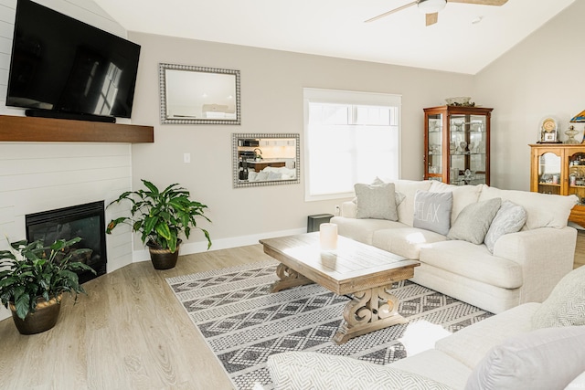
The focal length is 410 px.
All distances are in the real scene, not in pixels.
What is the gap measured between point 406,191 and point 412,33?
2.18m

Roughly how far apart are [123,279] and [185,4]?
107 inches

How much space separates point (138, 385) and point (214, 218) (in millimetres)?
2840

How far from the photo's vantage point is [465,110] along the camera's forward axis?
20.1ft

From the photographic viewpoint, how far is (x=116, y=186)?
4195 millimetres

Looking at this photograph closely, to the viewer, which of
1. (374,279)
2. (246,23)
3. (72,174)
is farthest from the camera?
(246,23)

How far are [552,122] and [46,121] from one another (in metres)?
6.13

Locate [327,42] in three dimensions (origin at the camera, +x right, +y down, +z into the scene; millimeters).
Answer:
(440, -1911, 5090)

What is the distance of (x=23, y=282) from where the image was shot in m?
2.73

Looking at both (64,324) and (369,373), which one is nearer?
(369,373)

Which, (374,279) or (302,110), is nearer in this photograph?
(374,279)

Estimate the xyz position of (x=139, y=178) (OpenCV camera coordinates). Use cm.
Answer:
(-166, -18, 441)

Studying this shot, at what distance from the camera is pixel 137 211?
175 inches

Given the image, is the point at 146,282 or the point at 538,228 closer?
the point at 538,228

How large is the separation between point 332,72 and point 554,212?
11.0 feet

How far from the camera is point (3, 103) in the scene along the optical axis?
2996 millimetres

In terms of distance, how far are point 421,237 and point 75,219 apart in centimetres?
314

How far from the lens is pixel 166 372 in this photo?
2.28 m

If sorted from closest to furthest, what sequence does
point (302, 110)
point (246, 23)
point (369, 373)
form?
point (369, 373)
point (246, 23)
point (302, 110)

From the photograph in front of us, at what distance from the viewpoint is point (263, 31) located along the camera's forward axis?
464cm

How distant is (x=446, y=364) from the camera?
1535 mm

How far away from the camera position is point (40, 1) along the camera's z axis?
3256mm

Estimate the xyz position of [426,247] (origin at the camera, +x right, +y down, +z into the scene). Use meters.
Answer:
(1.12, 0.44, 3.40)
